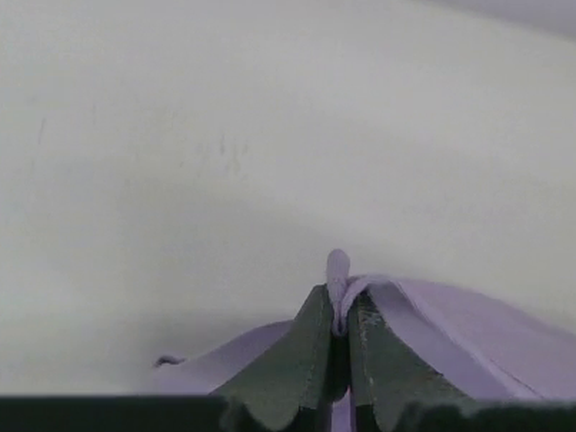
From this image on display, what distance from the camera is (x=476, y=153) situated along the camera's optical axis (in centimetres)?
54.4

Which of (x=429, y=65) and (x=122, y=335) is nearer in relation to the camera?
(x=122, y=335)

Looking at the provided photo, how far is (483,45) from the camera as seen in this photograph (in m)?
0.601

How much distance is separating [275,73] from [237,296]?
8.57 inches

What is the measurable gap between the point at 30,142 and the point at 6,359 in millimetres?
171

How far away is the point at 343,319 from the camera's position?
4.94 inches

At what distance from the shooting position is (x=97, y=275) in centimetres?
43.9

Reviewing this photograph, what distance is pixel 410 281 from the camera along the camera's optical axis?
0.478 metres

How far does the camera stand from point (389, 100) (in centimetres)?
54.9

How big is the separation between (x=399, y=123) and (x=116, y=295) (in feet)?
0.982

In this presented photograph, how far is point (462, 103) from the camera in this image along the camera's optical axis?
0.565 m

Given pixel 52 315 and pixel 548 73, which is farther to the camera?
pixel 548 73

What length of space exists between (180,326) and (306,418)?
1.254ft

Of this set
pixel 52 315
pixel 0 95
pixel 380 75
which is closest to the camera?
pixel 52 315

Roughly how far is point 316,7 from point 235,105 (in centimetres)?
14.8

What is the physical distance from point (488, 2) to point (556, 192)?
9.04 inches

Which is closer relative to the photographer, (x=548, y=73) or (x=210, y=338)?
(x=210, y=338)

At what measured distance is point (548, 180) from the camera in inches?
21.58

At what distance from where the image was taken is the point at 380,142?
0.529 m

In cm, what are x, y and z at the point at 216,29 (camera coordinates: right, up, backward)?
(-6.6, 17.6, -54.4)

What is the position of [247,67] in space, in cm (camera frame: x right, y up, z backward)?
(-3.6, 13.8, -53.4)

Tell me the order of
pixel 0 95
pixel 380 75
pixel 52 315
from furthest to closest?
pixel 380 75 → pixel 0 95 → pixel 52 315

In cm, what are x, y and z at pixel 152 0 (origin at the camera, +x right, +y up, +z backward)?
(-12.5, 20.0, -54.3)
